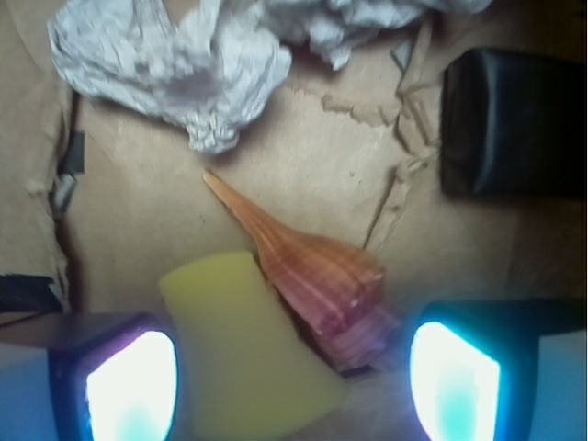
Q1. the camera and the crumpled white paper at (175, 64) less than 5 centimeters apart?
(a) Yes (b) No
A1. b

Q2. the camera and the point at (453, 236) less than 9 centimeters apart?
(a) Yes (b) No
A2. b

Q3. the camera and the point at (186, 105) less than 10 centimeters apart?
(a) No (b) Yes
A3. b

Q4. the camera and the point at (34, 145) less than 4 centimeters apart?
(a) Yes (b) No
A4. b

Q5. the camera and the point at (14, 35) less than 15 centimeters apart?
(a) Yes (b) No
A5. a

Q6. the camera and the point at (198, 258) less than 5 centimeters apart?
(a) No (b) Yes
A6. a

